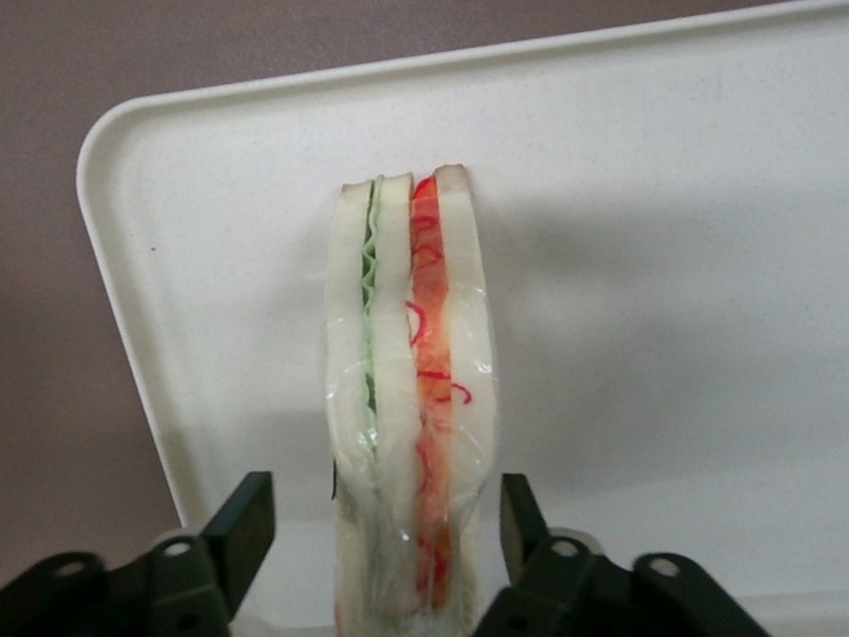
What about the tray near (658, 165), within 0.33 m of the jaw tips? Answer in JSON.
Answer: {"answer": true}
